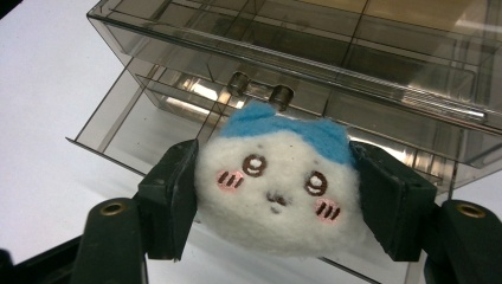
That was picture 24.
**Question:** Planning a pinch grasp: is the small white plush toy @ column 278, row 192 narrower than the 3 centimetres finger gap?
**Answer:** no

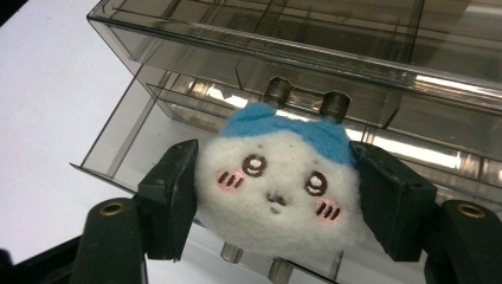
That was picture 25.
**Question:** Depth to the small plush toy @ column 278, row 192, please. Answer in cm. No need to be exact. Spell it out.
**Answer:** seven centimetres

